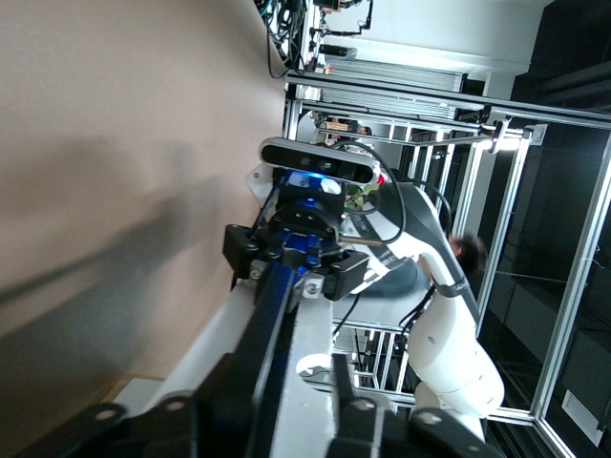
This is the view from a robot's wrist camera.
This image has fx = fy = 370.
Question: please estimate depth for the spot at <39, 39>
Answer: Seen from the camera, the spot at <39, 39> lies at a depth of 224 millimeters.

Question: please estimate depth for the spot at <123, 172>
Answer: Seen from the camera, the spot at <123, 172> lies at a depth of 337 millimeters.

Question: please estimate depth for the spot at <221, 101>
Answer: Seen from the camera, the spot at <221, 101> lies at a depth of 595 millimeters.

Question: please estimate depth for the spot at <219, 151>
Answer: Seen from the camera, the spot at <219, 151> lies at a depth of 626 millimeters.

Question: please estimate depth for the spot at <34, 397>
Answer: Seen from the camera, the spot at <34, 397> lies at a depth of 262 millimeters.

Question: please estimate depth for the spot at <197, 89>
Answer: Seen from the camera, the spot at <197, 89> lies at a depth of 488 millimeters.

